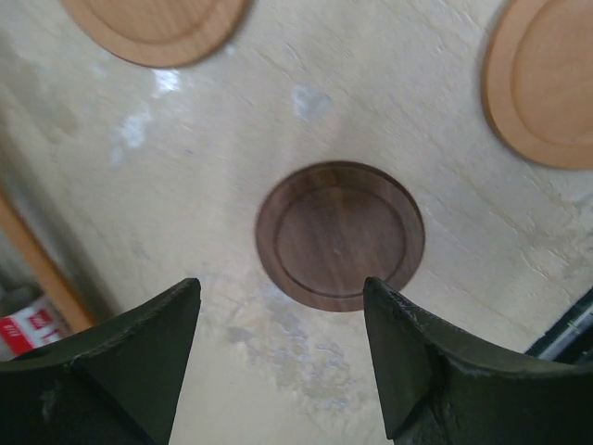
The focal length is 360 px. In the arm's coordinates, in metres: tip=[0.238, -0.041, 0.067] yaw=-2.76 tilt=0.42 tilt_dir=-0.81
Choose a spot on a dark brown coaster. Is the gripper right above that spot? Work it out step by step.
Dark brown coaster: at (338, 224)
Spot straight below the gripper: (300, 231)
Gap right in the image ≈ 0.020 m
Gap up in the image ≈ 0.005 m
Image right, in the arm's axes = (cos(yaw), sin(yaw)) = (cos(-2.76), sin(-2.76)) = (-0.928, -0.372)
Image up, in the arm's axes = (-sin(yaw), cos(yaw)) = (0.372, -0.928)
Move = gap right × image right + gap up × image up = 0.020 × (-0.928, -0.372) + 0.005 × (0.372, -0.928) = (-0.017, -0.012) m
New position = tip + move = (0.238, -0.041) + (-0.017, -0.012) = (0.221, -0.053) m
Length of the move = √((-0.017)² + (-0.012)²) = 0.021 m
Lined up (within 0.02 m)? 0.021 ≥ 0.02, so no
